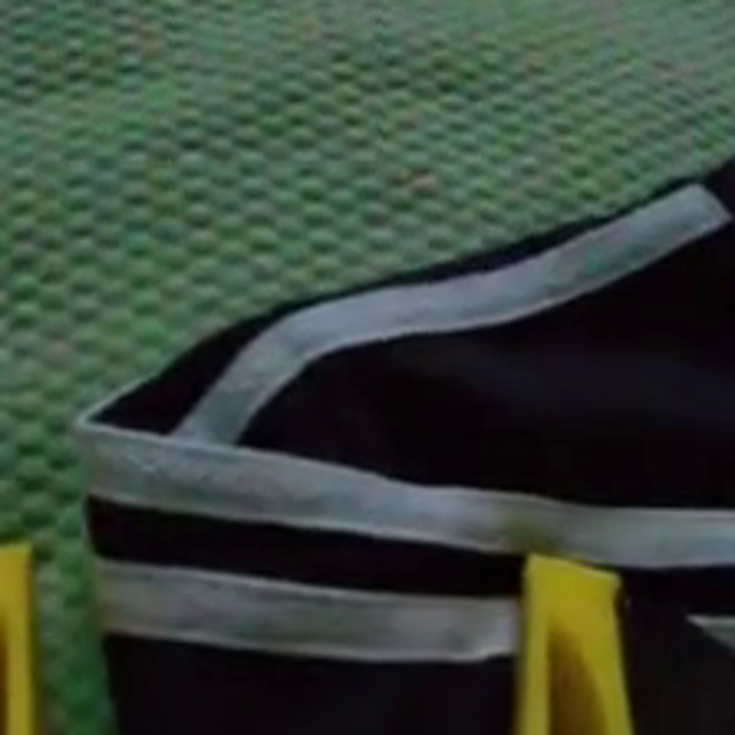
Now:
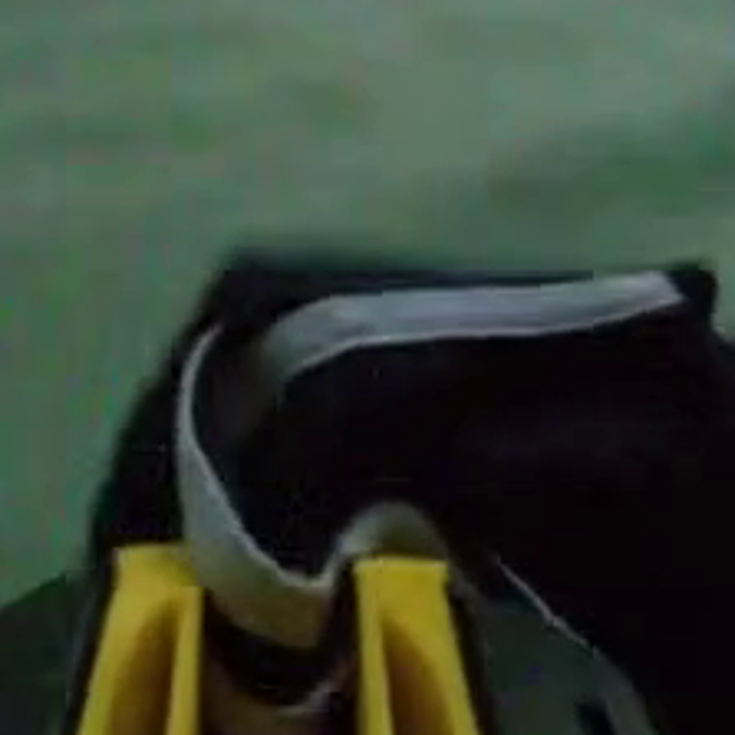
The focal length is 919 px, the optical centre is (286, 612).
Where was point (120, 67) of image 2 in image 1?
[188, 232]
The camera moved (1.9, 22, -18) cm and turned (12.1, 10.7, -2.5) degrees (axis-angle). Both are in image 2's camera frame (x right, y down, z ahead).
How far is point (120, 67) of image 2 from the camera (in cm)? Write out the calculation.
Match in image 1: (188, 232)
Lens distortion: too large to triangulate
Depth ≈ 40.8 cm
